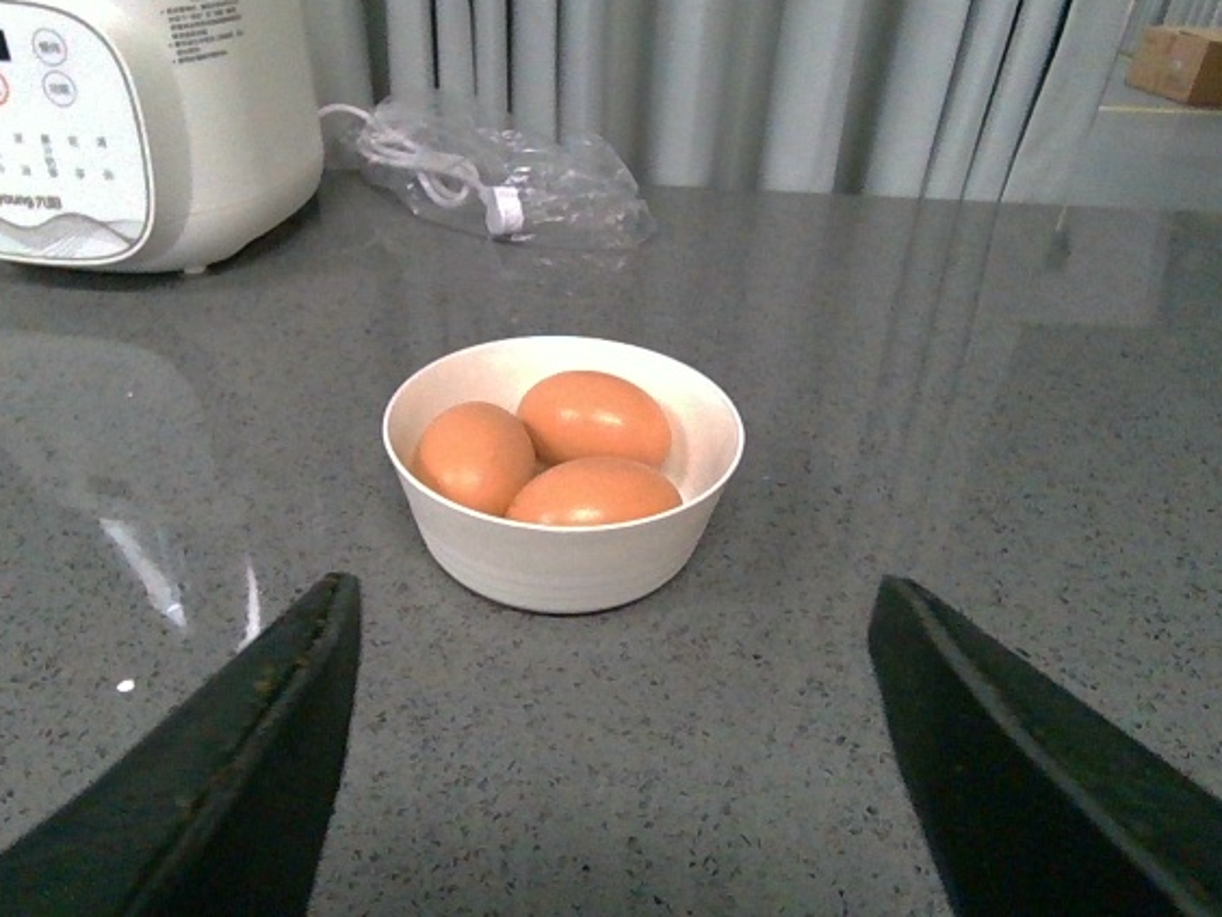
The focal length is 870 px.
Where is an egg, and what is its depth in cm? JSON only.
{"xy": [586, 493], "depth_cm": 25.6}
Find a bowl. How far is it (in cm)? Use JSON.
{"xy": [538, 569], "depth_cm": 25.1}
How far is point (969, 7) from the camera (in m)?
0.603
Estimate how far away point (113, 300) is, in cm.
48.0
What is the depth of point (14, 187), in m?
0.446
